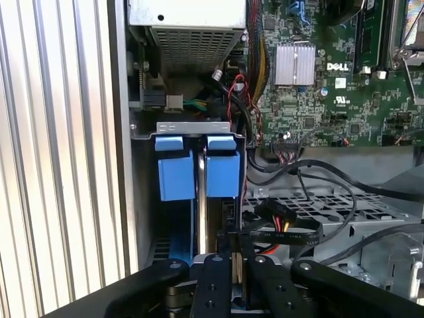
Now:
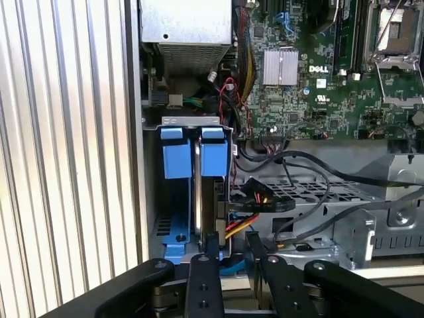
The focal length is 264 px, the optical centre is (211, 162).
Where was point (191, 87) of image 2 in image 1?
[193, 88]
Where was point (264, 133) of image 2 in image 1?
[276, 140]
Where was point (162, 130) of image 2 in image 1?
[157, 139]
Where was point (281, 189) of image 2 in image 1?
[296, 203]
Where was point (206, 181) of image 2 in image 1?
[212, 202]
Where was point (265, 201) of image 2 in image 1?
[286, 226]
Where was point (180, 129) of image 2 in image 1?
[180, 138]
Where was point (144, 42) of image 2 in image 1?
[133, 26]
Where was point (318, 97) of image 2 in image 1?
[338, 98]
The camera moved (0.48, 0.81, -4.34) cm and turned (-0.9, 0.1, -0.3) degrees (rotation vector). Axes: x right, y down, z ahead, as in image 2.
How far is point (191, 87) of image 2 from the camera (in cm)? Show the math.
Match in image 1: (193, 88)
Lens distortion: small
Without the rotation = (193, 88) rotated by (0.9, -0.1, 0.3) degrees = (193, 83)
Parallax in y = 83 - 87 = -4 px, too small to triangulate
Estimated depth ~ 32.6 cm
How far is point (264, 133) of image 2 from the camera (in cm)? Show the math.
Match in image 1: (276, 140)
Lens distortion: small
Without the rotation = (276, 140) rotated by (0.9, -0.1, 0.3) degrees = (276, 136)
Parallax in x = 276 - 264 = 12 px
Pixels from centre = 276 - 211 = 65 px
Depth = (focal length * move right - pixels from centre * move ahead) / parallax = (264 * 0.48 - 65 * (-4.34)) / 12 = (126.72 - (-282.1)) / 12 = 408.82 / 12 = 34.1 cm
